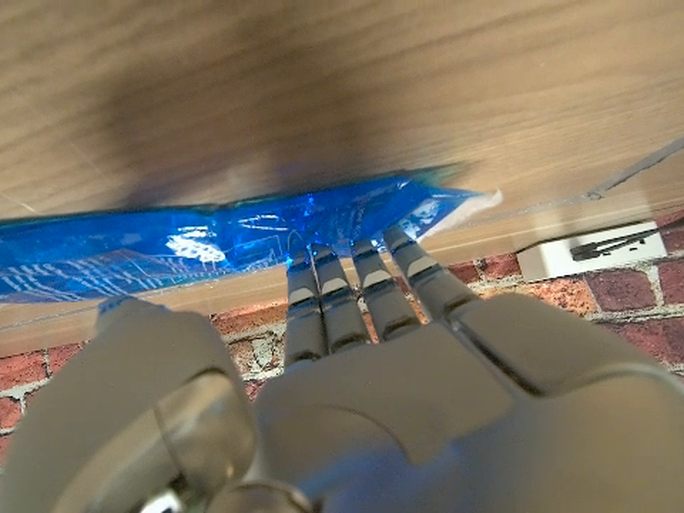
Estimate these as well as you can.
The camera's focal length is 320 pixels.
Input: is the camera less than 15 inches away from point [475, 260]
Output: no
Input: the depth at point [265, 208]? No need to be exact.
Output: about 6 inches
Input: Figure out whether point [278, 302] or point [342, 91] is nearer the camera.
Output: point [342, 91]
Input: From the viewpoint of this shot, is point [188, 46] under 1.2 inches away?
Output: no
